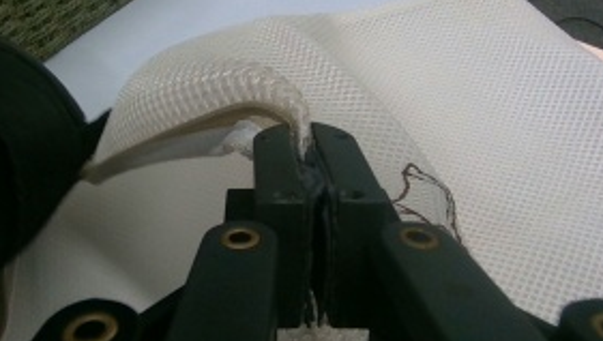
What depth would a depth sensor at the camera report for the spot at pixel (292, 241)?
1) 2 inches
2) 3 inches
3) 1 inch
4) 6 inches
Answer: 2
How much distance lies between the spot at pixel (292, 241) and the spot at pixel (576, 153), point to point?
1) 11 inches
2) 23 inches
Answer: 1
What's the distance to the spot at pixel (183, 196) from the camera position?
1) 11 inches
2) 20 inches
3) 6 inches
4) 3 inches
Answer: 1
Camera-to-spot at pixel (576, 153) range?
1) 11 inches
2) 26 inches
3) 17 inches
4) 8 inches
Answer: 1
